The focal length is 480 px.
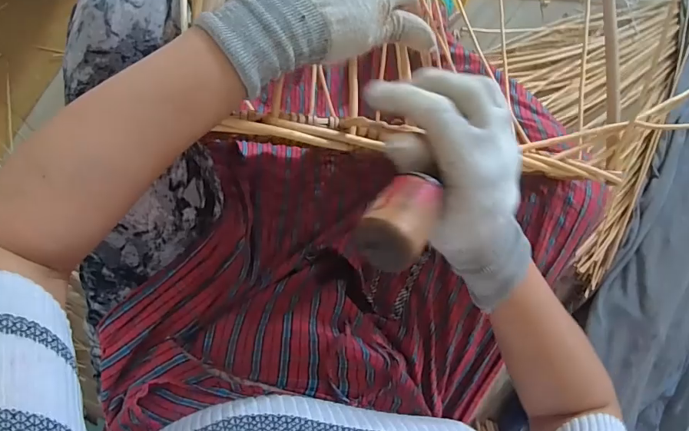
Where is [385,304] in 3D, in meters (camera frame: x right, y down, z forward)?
(0.044, 0.098, 0.513)

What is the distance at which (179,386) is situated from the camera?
34.1 centimetres

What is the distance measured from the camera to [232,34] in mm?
250

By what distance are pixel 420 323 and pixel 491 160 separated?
0.873 ft

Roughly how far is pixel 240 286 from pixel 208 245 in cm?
6.1

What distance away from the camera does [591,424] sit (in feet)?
1.100

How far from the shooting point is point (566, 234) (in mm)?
503

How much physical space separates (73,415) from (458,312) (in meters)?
0.406

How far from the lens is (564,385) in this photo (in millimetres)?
364

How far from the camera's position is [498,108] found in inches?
10.93

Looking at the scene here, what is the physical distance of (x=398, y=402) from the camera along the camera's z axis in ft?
1.306

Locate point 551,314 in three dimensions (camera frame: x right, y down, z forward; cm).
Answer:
(16.6, 8.2, 35.3)

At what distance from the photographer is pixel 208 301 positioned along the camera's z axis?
409 mm

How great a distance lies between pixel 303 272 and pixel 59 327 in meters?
0.293

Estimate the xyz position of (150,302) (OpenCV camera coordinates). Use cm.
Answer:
(-16.3, 7.4, 37.0)

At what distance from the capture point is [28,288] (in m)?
0.213
